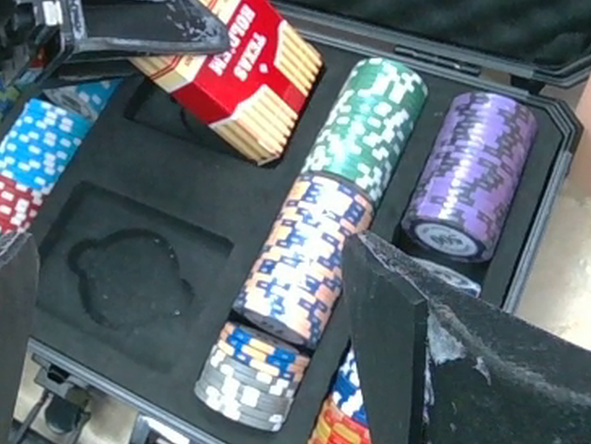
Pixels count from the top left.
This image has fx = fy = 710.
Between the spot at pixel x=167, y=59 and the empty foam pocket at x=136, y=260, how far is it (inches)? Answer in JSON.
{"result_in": 4.2}

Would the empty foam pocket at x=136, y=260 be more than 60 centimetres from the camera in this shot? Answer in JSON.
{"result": false}

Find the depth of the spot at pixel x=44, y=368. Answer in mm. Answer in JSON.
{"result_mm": 315}

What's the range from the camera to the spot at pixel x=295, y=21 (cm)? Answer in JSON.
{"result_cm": 37.7}

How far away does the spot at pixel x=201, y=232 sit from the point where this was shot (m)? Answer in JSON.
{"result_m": 0.333}

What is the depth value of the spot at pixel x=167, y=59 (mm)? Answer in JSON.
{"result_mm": 298}

